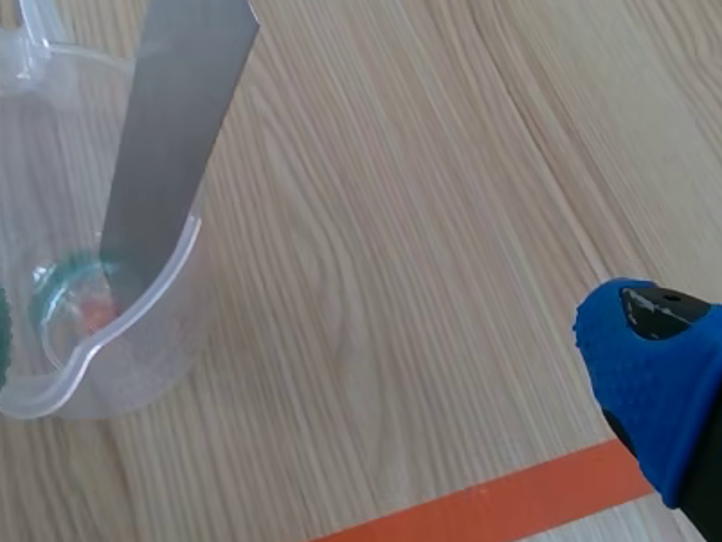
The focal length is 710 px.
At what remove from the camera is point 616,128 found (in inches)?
11.39

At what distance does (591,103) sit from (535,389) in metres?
0.127

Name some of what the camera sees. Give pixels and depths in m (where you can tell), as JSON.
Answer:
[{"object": "beaker", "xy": [9, 280]}, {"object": "plate", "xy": [179, 92], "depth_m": 0.159}]

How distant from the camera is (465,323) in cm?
25.3

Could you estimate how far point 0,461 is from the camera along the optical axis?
22.9 centimetres

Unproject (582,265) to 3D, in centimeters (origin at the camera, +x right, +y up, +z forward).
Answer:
(8.3, 0.2, 26.4)

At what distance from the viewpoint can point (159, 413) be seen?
0.779 ft

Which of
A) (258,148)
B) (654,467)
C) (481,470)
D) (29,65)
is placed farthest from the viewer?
(258,148)

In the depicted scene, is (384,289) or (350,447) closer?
(350,447)

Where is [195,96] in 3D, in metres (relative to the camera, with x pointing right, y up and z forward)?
(-0.035, 0.037, 0.151)

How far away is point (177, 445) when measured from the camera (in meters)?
0.233

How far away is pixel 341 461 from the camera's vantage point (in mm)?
233

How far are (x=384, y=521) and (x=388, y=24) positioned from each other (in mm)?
205

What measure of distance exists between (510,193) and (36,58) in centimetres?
17.1

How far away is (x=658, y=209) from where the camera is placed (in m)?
0.275

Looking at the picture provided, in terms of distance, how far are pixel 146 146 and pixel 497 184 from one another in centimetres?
14.4

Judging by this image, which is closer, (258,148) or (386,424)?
(386,424)

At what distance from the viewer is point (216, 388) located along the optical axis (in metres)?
0.241
